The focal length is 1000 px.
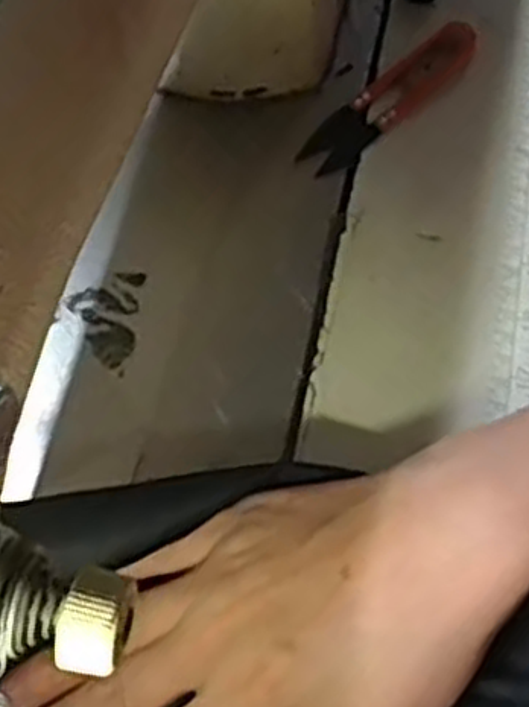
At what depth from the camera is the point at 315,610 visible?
302 mm

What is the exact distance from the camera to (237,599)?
31.6cm

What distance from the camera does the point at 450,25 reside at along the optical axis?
0.450 m

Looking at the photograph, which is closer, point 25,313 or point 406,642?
point 25,313

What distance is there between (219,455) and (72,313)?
0.276ft

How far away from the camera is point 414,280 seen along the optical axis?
1.327 ft

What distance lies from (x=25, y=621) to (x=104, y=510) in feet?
0.434

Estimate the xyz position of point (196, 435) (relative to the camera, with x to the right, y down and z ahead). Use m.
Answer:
(-0.025, 0.030, 0.378)

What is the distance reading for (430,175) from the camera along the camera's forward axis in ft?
1.397

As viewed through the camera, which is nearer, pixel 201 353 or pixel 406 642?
pixel 406 642

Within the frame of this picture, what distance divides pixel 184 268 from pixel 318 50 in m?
0.118

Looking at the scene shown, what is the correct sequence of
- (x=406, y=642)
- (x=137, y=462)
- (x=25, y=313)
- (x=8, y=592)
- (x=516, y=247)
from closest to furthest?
(x=25, y=313) → (x=8, y=592) → (x=406, y=642) → (x=137, y=462) → (x=516, y=247)

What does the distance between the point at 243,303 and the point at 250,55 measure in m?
0.109

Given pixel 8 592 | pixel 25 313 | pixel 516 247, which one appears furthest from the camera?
pixel 516 247

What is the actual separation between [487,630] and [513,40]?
282mm

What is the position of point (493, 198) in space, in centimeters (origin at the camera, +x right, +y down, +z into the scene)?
(9.8, -6.6, 42.4)

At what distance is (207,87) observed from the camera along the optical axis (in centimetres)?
44.1

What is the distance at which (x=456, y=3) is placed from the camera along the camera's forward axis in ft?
1.512

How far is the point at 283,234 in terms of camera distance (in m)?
0.420

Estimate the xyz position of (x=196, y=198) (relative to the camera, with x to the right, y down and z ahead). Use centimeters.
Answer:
(-2.9, -6.6, 42.4)

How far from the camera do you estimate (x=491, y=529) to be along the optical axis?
11.40 inches

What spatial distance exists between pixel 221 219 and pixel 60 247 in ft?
0.744

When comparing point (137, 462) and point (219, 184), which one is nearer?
point (137, 462)
